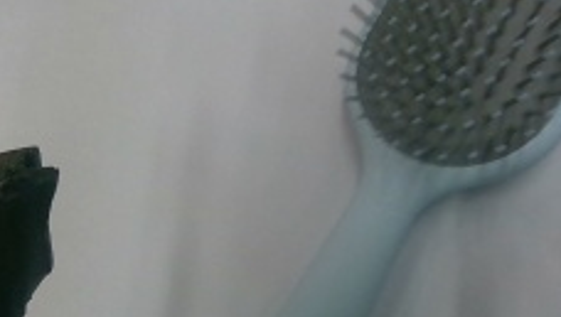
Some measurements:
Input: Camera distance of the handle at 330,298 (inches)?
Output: 7 inches
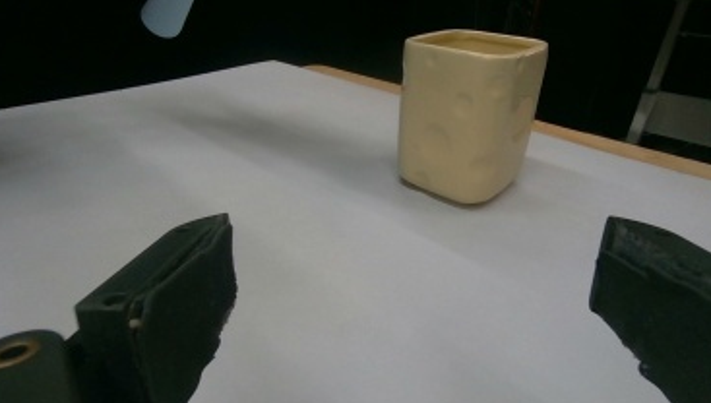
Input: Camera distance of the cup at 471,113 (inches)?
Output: 11 inches
